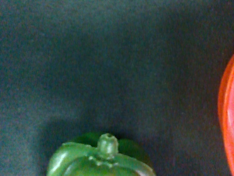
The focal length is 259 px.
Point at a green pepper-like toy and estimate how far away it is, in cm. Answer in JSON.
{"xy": [101, 159], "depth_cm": 11.2}
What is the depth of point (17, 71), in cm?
14.8
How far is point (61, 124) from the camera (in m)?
0.148
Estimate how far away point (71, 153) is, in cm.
11.7
